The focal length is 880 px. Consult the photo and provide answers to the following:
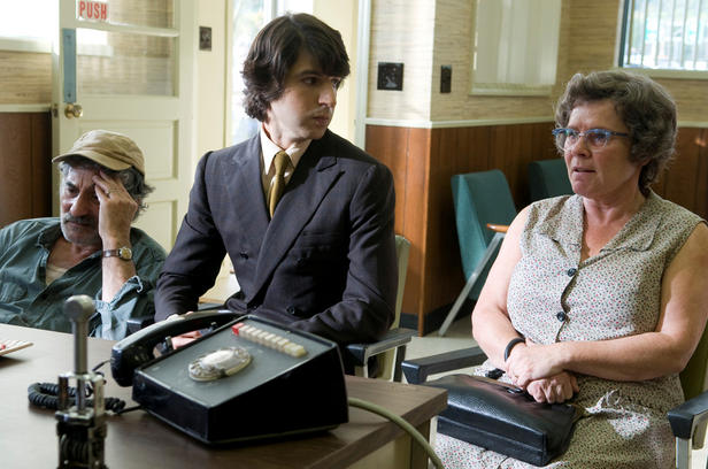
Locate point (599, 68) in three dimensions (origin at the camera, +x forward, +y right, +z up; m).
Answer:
(6.13, 1.71, 1.16)

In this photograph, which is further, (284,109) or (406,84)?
(406,84)

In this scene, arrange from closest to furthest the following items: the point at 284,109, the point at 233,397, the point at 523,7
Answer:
the point at 233,397 < the point at 284,109 < the point at 523,7

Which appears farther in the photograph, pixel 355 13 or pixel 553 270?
pixel 355 13

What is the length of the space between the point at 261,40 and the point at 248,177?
12.9 inches

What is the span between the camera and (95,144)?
2.39 meters

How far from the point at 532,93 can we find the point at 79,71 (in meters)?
2.98

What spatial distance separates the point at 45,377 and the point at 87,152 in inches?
45.9

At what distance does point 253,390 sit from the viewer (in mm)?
1021

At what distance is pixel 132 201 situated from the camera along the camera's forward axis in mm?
2396

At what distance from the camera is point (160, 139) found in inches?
170

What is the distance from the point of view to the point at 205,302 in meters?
2.53

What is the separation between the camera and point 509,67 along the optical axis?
5.30 metres

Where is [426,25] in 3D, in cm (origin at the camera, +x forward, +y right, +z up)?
(440, 36, 104)

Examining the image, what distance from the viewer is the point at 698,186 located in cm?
585

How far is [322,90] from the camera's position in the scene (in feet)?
6.81

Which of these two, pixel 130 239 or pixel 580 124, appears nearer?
pixel 580 124

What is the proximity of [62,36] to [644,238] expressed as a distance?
102 inches

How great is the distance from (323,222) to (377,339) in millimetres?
296

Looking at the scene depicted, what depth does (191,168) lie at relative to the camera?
461cm

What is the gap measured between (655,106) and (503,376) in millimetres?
717

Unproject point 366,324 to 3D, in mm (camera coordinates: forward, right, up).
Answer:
(1957, 27, -200)

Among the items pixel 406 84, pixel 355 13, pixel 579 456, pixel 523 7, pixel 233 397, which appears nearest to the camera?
pixel 233 397
